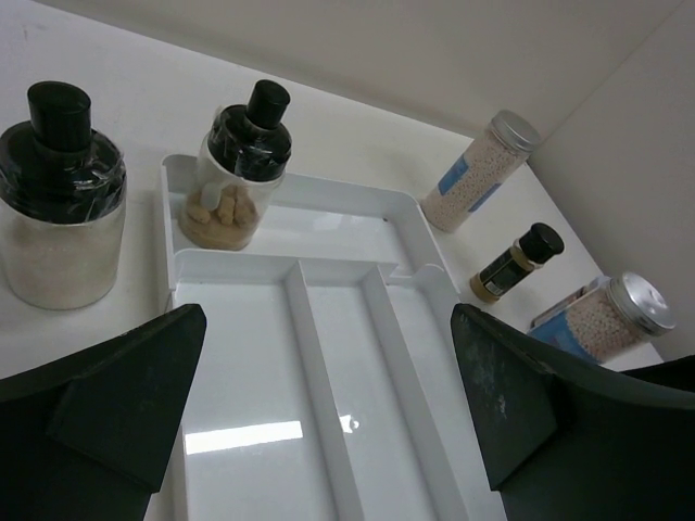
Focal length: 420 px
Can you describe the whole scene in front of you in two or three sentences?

A white compartment tray sits on a white surface between my two dark gripper fingers. On the left are two clear containers with black tops, one of them standing in the tray and holding brown pieces. To the right of the tray are two clear jars of small pale beads or grains with silvery lids, and a small dark bottle with a black cap.

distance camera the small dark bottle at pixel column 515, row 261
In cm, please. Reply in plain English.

The camera is 45.2 centimetres from the small dark bottle at pixel column 515, row 261.

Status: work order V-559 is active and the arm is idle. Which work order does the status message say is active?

The active work order is V-559.

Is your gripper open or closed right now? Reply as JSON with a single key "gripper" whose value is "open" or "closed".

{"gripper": "open"}

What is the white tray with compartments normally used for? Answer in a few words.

Sorting and holding small items

